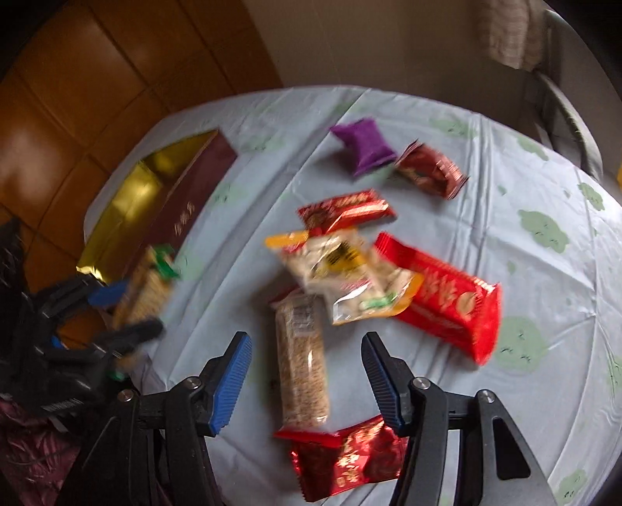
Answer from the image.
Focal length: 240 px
Give me the range from the camera to the surface at (476,178).
Answer:
~18.2 cm
Give me the range from the camera to the surface at (365,392).
Answer:
~14.2 cm
Give me the range from the camera to the surface at (439,116).
Answer:
~23.0 cm
Give me the range from the camera to the surface at (274,295).
Answer:
~19.1 cm
Give me the range from the camera to the surface at (475,173).
Answer:
~18.5 cm
Give me the range from the camera to the surface at (313,127).
Answer:
~28.3 cm
Can you tell how far the surface at (387,453) is from the camera?
Answer:
~10.8 cm
